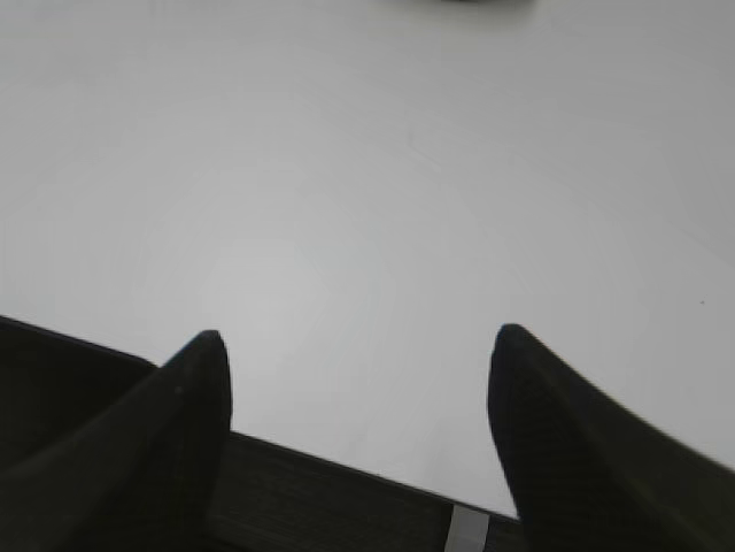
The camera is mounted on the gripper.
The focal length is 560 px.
**Question:** Out of the spot at (536, 106) and the spot at (124, 231), which is closer in?
**Answer:** The spot at (124, 231).

**Question:** Which is farther out, the spot at (531, 487) or the spot at (185, 327)?
**Answer:** The spot at (185, 327).

**Question:** Report the depth value at the spot at (480, 176). No need to be exact.
**Answer:** 16 in.

**Question:** Estimate depth: the spot at (711, 62). No need to be exact.
**Answer:** 18 in.

**Question:** How far away does the spot at (708, 269) sit from the point where this was shot? No need to be exact.
**Answer:** 14 in.

